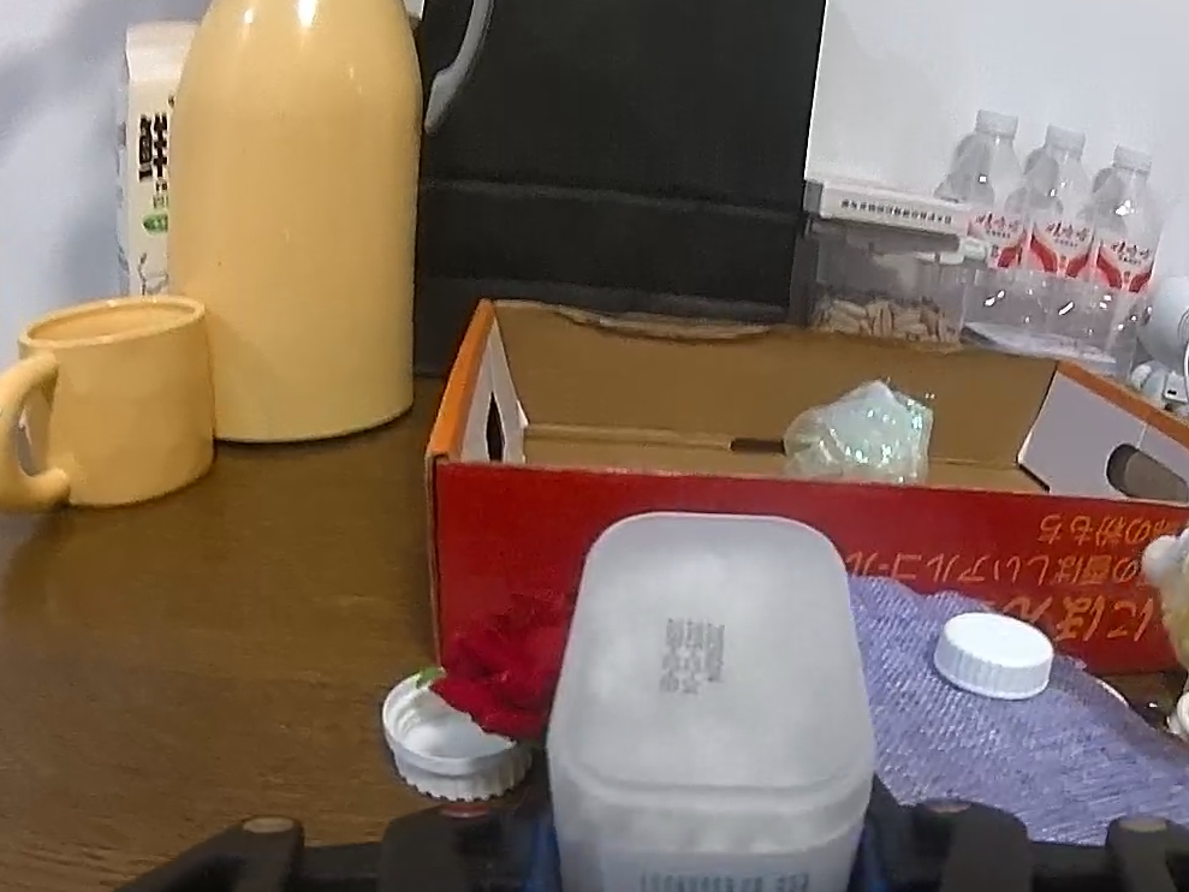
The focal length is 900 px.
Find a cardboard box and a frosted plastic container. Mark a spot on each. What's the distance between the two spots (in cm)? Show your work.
Cardboard box: at (571, 420), depth ≈ 46.5 cm
Frosted plastic container: at (712, 745), depth ≈ 10.4 cm
Difference across the image ≈ 11.6 cm
Depth difference = 46.5 − 10.4 = 36.1 cm
Total distance = √(difference across the image² + depth difference²) = √(11.6² + 36.1²) = 37.9 cm
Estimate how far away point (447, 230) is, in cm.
53.0
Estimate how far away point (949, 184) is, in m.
0.648
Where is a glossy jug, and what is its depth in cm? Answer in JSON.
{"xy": [297, 100], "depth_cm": 35.5}
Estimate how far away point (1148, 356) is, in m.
0.703
